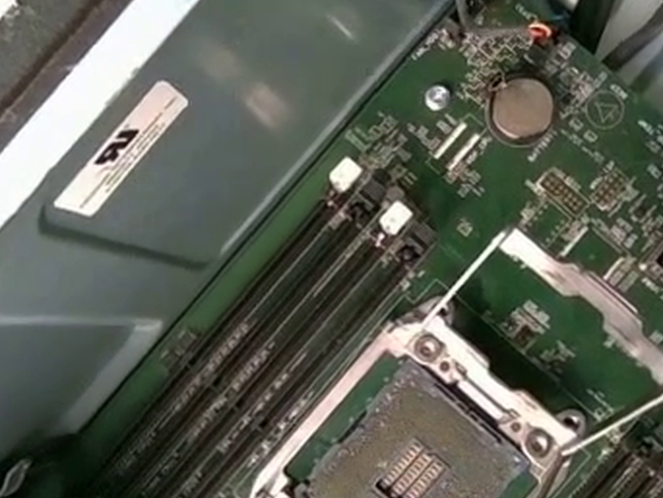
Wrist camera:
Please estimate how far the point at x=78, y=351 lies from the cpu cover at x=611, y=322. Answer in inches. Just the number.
6.3

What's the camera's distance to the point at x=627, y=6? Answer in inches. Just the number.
10.5

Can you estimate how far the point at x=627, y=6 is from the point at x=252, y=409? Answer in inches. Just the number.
7.5

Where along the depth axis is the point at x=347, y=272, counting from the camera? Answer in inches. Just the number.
9.8

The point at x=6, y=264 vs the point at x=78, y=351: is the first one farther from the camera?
no

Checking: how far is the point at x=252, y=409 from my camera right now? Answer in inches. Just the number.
9.9

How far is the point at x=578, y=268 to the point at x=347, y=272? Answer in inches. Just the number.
2.9

